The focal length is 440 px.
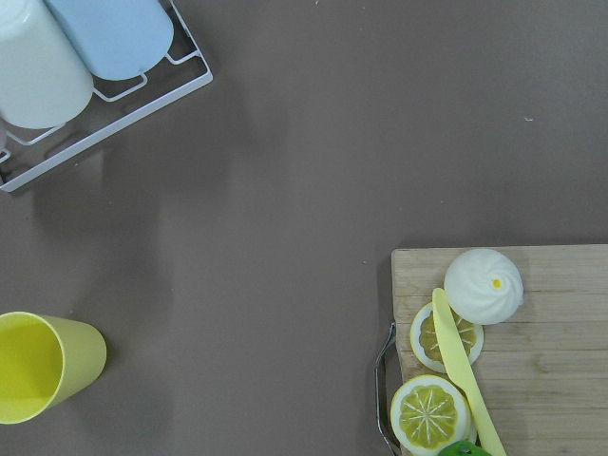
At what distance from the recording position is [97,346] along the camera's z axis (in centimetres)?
37.1

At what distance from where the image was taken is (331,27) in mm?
433

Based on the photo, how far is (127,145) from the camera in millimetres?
422

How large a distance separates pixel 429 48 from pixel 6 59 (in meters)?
0.349

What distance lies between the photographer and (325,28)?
43.3 cm

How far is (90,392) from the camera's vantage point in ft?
1.256

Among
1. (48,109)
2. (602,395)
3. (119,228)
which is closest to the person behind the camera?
(48,109)

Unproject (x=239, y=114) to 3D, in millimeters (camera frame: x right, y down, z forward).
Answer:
(-62, -111, 422)

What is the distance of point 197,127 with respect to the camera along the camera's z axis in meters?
0.422

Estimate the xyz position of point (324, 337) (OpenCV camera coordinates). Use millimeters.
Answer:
(17, 92, 382)

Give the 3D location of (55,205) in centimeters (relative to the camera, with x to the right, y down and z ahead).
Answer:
(-23.4, -2.4, 41.5)

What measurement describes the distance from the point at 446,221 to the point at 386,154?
0.268 ft

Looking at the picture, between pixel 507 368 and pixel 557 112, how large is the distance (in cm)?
23.6

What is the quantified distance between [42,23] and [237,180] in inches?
7.38

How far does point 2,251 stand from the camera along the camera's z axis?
0.410 meters

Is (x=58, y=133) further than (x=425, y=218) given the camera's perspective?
Yes

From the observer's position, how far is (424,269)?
37.2cm

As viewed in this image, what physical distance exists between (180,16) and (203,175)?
0.159 meters

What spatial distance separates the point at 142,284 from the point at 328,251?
0.558 ft

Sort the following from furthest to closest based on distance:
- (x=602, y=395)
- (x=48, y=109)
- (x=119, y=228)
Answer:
(x=119, y=228) → (x=602, y=395) → (x=48, y=109)

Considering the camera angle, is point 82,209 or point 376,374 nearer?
point 376,374

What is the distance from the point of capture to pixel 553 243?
15.19 inches

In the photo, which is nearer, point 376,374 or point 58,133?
point 376,374
